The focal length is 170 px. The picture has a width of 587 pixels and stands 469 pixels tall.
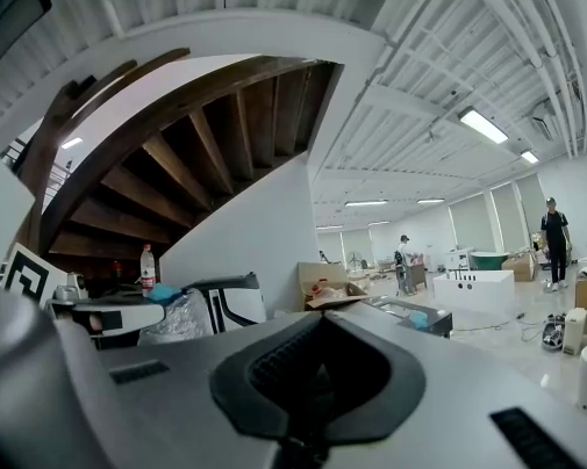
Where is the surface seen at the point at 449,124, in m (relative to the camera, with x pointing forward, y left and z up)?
(1.259, -1.661, 1.218)

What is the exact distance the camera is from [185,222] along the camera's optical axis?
1.586 m

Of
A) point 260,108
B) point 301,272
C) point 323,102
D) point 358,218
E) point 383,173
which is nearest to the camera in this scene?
point 260,108

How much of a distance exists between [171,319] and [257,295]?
3.022 ft

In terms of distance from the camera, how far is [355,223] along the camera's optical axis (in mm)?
4960

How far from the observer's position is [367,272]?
5.149 metres

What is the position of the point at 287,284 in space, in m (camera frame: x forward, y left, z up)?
(1.889, 0.070, -0.548)

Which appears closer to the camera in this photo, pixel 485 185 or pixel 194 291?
pixel 194 291

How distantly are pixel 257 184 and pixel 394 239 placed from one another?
187.47 inches

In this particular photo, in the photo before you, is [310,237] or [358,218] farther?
[358,218]

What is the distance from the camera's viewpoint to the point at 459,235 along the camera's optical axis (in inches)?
158.79

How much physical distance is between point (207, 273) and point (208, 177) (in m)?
0.963

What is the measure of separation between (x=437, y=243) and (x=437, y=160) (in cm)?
305.3

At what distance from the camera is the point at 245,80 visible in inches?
28.33

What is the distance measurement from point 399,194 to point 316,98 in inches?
147.01

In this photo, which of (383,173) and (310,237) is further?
(383,173)

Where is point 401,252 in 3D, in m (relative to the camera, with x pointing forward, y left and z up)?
(3.986, -2.761, -0.492)

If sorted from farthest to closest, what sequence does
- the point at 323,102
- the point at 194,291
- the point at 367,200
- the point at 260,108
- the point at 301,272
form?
1. the point at 367,200
2. the point at 301,272
3. the point at 323,102
4. the point at 260,108
5. the point at 194,291

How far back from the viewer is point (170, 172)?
962 mm

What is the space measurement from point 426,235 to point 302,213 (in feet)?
15.649

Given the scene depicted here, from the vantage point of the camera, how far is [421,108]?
1.199 metres

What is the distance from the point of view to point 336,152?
7.569ft

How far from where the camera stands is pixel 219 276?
1.775 metres
